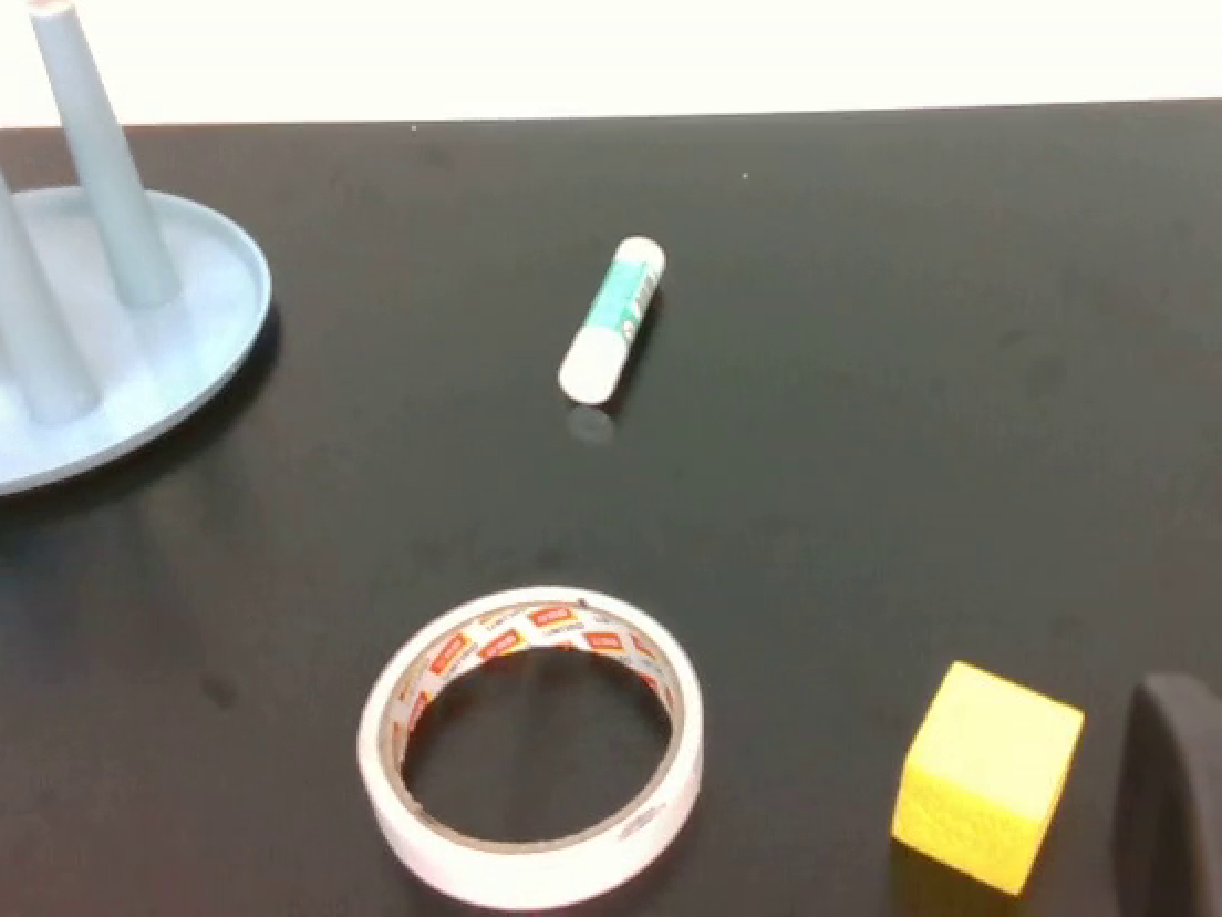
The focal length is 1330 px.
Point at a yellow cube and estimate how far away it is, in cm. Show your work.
Position in the image: (990, 756)
Edges: (948, 864), (1020, 687)
Size in pixels = sqrt((1020 - 948)^2 + (864 - 687)^2) = 191 px
Physical size: about 5.0 cm
Depth = focal length * physical size / size in pixels = 1330 * 5.0 / 191 = 34.8 cm
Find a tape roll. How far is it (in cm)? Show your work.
Position in the image: (576, 867)
Edges: (357, 748), (702, 748)
Size in pixels = 702 - 357 = 345 px
Physical size: about 9.4 cm
Depth = focal length * physical size / size in pixels = 1330 * 9.4 / 345 = 36.2 cm
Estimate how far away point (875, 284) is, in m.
0.566
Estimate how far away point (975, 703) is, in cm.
35.2
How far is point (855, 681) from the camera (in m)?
0.410
